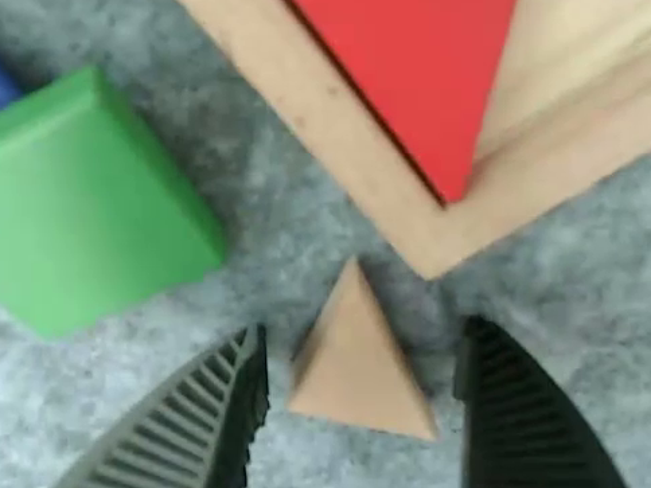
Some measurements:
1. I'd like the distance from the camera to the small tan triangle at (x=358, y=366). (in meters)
0.107 meters
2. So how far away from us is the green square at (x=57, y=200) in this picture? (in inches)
3.3 inches
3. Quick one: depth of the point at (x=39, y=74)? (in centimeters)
8.6 centimeters
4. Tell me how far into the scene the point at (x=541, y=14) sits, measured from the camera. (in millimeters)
82 millimeters
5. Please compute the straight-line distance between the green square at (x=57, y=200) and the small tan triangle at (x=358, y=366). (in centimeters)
5.6 centimeters
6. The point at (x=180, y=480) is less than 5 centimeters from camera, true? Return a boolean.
false
